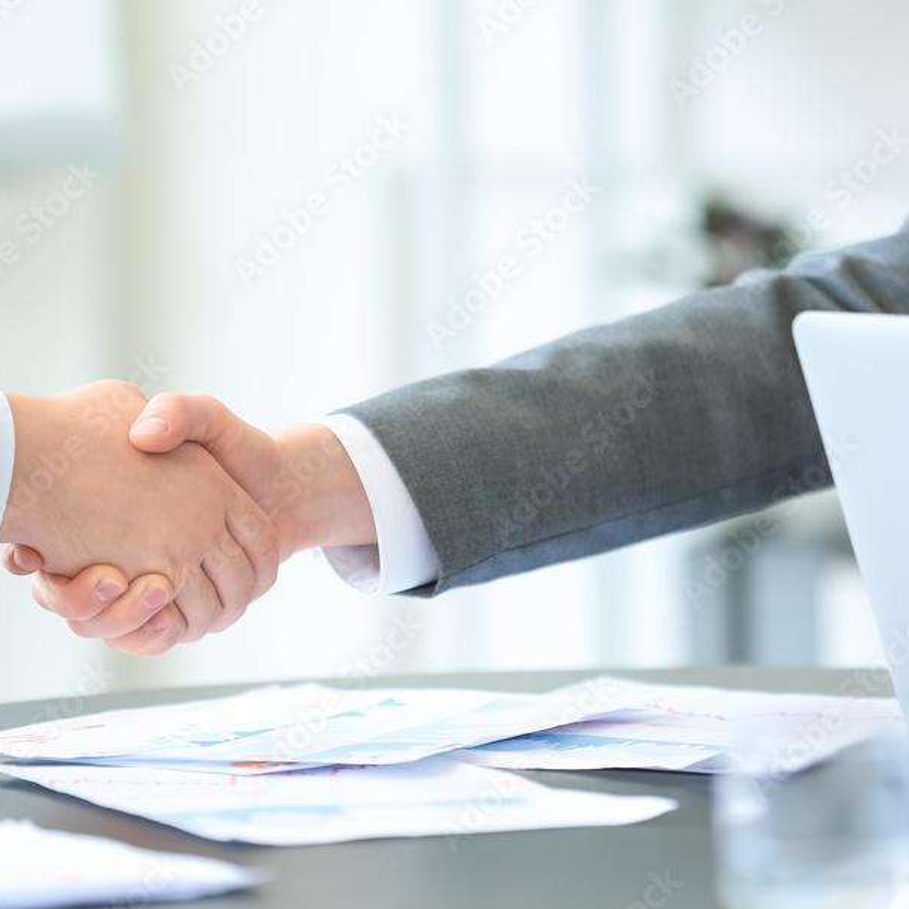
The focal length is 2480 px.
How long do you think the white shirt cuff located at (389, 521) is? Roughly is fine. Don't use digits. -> Eighty-six millimetres.
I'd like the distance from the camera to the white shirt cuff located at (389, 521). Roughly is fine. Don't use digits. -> One thousand one hundred eighty-eight millimetres.
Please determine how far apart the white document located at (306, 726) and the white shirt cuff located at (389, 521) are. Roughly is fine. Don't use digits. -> One hundred seventy-nine millimetres.
